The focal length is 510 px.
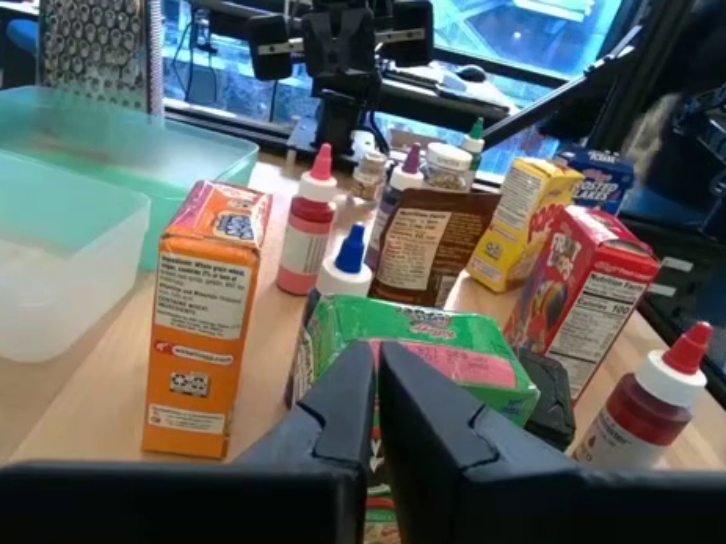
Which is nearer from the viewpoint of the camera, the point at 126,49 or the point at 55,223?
the point at 55,223

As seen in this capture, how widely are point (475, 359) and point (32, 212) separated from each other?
14.62 inches

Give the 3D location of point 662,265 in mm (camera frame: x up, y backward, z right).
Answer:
(9, -797, 449)

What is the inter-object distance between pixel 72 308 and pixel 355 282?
165 millimetres

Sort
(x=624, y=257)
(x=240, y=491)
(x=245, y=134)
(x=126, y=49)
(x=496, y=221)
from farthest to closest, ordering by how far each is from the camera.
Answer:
(x=245, y=134), (x=126, y=49), (x=496, y=221), (x=624, y=257), (x=240, y=491)

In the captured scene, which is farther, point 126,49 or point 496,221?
point 126,49

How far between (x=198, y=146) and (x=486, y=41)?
9.288ft

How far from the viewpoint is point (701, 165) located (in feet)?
2.65

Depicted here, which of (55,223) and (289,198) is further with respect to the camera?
(289,198)

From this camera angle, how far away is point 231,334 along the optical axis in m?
0.21

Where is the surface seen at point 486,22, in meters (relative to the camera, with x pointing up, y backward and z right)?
(1.403, -2.909, 0.690)

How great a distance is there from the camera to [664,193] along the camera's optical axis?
84.6 cm

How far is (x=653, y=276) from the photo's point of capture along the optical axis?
1.047 feet

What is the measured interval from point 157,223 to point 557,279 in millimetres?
288

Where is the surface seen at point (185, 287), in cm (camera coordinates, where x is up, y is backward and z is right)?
(-0.6, -20.1, -7.2)

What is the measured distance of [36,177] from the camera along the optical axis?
1.209ft

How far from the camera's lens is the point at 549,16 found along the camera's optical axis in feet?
9.50

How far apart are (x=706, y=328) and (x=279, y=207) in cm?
40.3

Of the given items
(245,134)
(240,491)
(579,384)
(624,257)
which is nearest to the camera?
(240,491)

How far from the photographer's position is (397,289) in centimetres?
36.8

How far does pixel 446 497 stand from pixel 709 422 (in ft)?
1.42

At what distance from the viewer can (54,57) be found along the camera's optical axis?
1.745ft

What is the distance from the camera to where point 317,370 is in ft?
0.55
